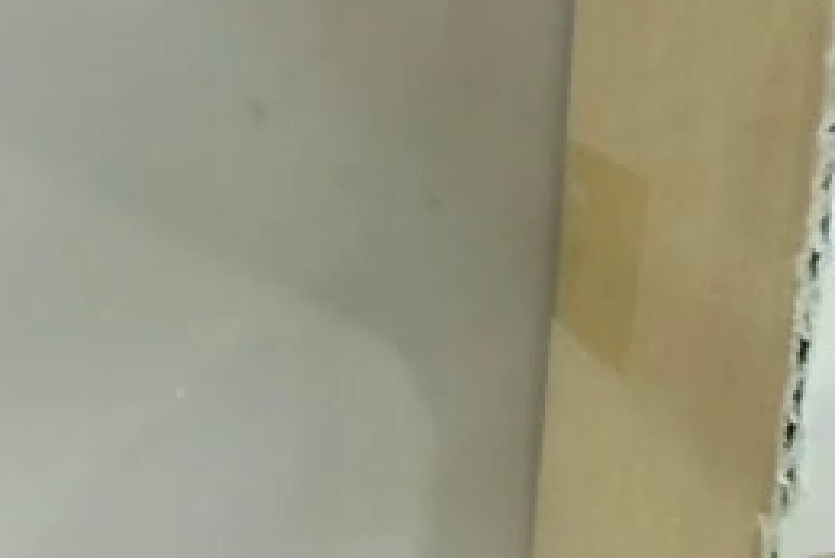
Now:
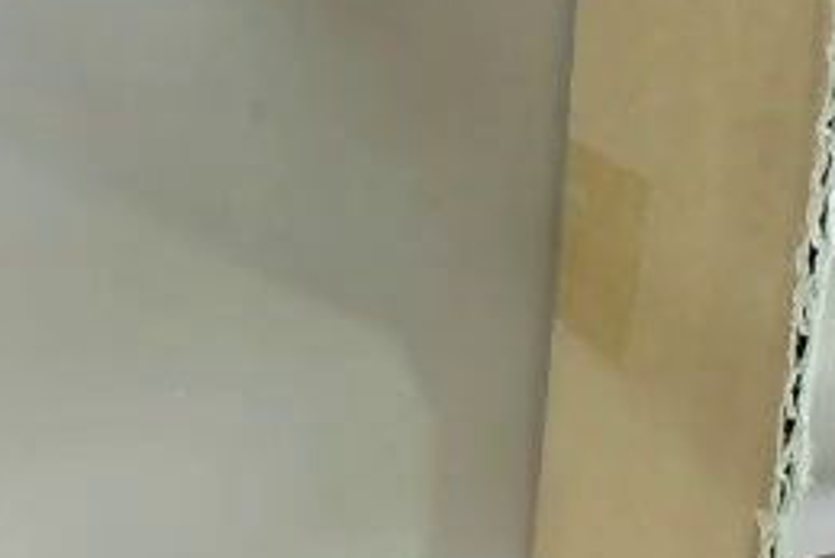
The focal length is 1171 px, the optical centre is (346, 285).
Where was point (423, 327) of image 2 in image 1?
[422, 330]
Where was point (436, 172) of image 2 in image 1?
[435, 175]
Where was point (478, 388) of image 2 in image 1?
[477, 391]
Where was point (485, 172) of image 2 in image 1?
[484, 175]
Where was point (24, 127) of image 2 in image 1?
[21, 130]
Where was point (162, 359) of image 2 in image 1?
[160, 362]
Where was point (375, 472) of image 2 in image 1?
[373, 475]
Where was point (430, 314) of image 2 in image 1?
[428, 317]
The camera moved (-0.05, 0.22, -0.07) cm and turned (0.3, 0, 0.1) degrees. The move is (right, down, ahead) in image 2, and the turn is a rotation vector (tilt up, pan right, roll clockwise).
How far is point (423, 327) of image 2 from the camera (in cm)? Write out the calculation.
Match in image 1: (422, 330)
Lens distortion: small
With the camera's turn undone = (422, 330) rotated by (-0.3, 0, -0.1) degrees = (422, 336)
Parallax in y = 336 - 327 = 9 px, too small to triangulate
Depth ~ 29.7 cm
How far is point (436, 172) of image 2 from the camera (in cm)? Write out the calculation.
Match in image 1: (435, 175)
Lens distortion: small
With the camera's turn undone = (435, 175) rotated by (-0.3, 0, -0.1) degrees = (435, 181)
Parallax in y = 181 - 172 = 9 px, too small to triangulate
Depth ~ 28.4 cm
